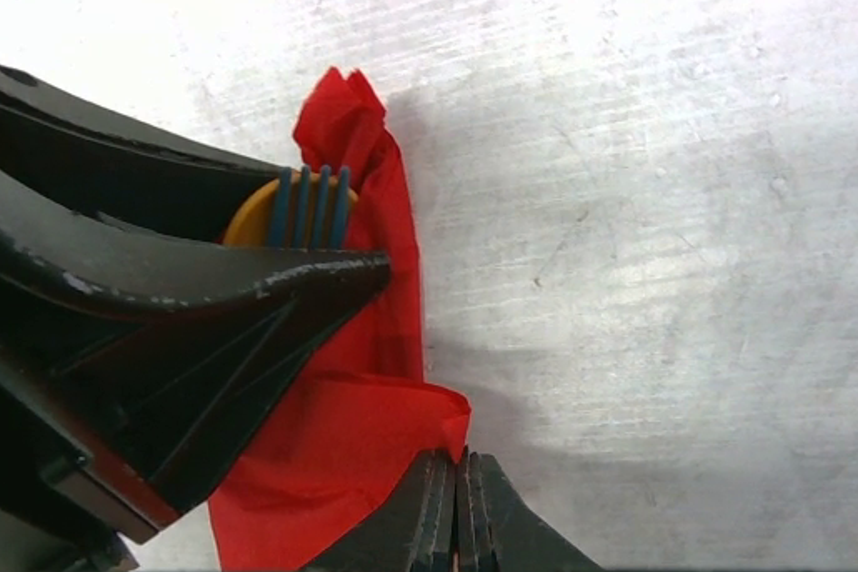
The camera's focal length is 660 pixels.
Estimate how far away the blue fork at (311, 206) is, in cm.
15.8
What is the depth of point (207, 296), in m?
0.11
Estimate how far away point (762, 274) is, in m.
0.14
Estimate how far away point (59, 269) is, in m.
0.07
